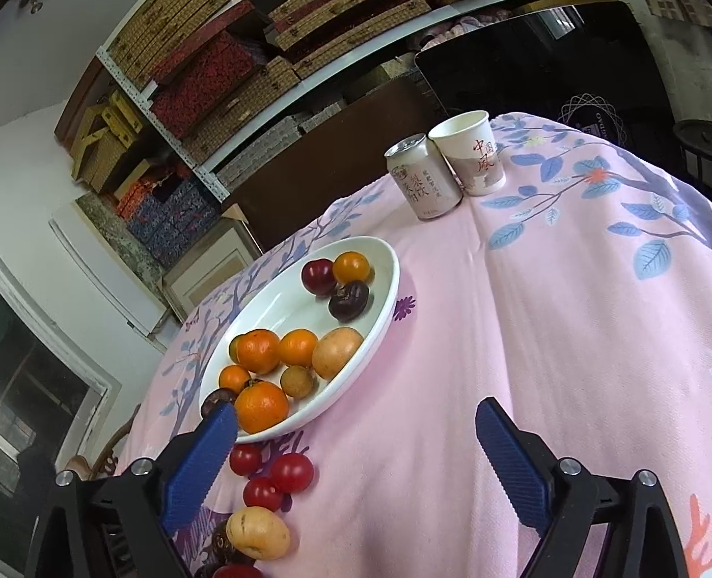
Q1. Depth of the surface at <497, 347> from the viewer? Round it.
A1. ~7 inches

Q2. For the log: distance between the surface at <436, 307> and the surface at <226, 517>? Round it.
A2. ~10 inches

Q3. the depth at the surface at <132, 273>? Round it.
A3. ~52 inches

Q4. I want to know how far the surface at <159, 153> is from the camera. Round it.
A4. ~54 inches

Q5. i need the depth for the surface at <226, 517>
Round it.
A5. ~8 inches

